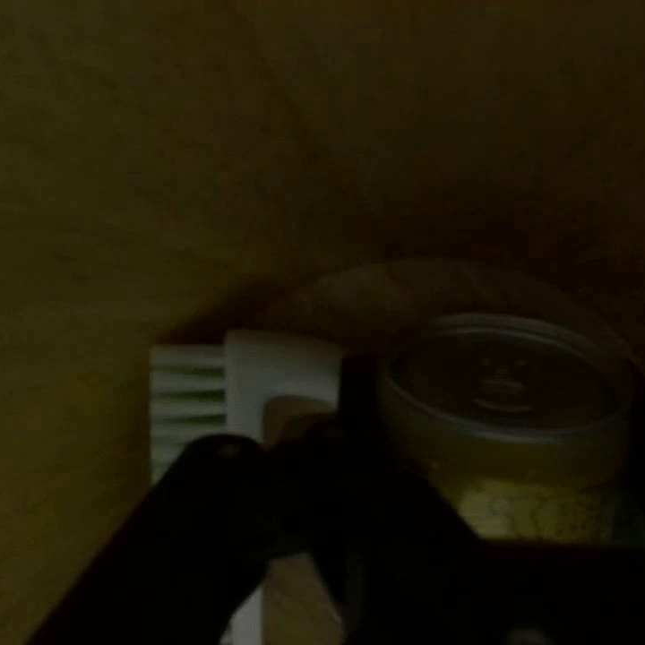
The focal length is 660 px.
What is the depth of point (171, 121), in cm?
8.0
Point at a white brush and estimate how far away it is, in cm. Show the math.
Location: (215, 382)
Edge pixels: (149, 415), (338, 378)
Size in the image = √((338 - 149)² + (415 - 378)²) = 193 px
Real size ≈ 4.3 cm
Distance from the camera = focal length · real size / size in the image = 660 · 4.3 / 193 = 14.7 cm
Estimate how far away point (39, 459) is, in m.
0.154
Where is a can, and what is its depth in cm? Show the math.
Location: (505, 395)
Edge pixels: (381, 415), (628, 441)
Size in the image = √((628 - 381)² + (441 - 415)²) = 248 px
Real size ≈ 5.1 cm
Distance from the camera = focal length · real size / size in the image = 660 · 5.1 / 248 = 13.6 cm
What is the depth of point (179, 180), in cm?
9.7
